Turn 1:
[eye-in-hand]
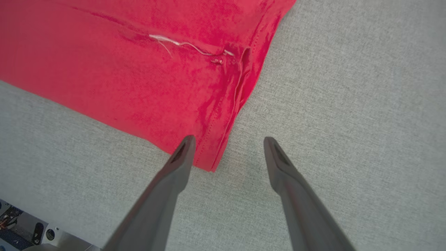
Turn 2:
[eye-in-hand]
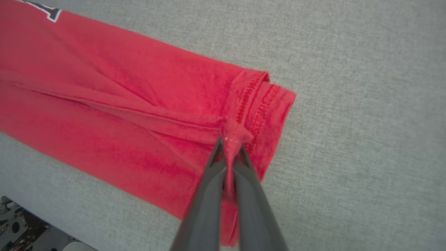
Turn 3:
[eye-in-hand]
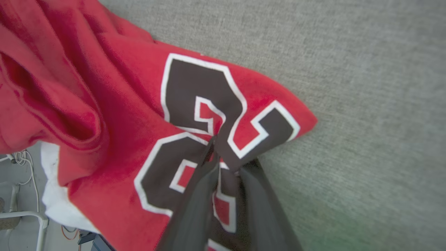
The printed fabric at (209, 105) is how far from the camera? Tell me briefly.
It's 0.090 m away.

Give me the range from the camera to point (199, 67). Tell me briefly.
Estimated at 0.086 m.

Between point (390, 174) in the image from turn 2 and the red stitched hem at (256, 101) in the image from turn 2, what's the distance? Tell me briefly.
I'd say 0.107 m.

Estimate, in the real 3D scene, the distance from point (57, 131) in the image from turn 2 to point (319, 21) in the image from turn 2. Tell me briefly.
Around 0.248 m.

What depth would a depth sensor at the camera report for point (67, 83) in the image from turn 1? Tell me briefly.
0.154 m from the camera.

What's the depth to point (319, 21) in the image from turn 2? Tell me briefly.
Depth: 0.135 m.

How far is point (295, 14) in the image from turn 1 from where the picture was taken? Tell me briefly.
I'd say 0.152 m.

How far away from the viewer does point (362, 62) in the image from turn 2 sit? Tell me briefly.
The camera is 0.126 m from point (362, 62) in the image from turn 2.

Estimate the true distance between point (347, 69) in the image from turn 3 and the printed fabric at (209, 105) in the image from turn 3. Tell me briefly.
Estimated: 0.067 m.

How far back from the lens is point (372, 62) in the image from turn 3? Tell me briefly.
Maybe 0.072 m.

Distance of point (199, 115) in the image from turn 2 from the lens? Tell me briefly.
About 0.126 m.

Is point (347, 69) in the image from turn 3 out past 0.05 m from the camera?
yep

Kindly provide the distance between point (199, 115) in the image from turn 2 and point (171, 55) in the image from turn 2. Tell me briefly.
About 0.057 m.

